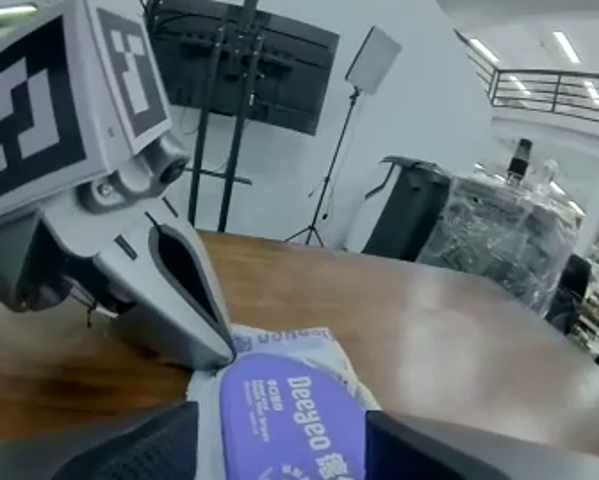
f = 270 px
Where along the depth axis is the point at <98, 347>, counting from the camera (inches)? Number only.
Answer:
5.9
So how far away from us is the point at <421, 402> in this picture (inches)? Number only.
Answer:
7.0
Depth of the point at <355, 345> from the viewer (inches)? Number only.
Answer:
8.9
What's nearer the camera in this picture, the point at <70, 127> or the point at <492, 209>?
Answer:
point at <70, 127>
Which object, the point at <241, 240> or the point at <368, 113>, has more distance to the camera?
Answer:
point at <368, 113>
